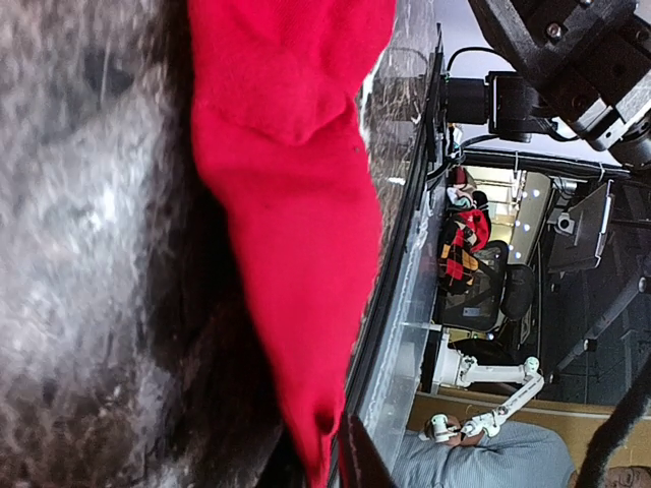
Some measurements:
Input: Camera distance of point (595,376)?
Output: Measured from the camera, point (595,376) is 302.6 cm away.
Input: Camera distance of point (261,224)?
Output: Measured from the camera, point (261,224) is 6.5 cm away.
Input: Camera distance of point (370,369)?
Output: Measured from the camera, point (370,369) is 23.4 cm away.
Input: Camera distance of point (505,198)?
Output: Measured from the camera, point (505,198) is 585.0 cm away.
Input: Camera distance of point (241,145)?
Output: Measured from the camera, point (241,145) is 6.2 cm away.
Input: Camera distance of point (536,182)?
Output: Measured from the camera, point (536,182) is 581.9 cm away.
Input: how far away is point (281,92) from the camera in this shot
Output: Seen from the camera, point (281,92) lies at a depth of 6.5 cm.
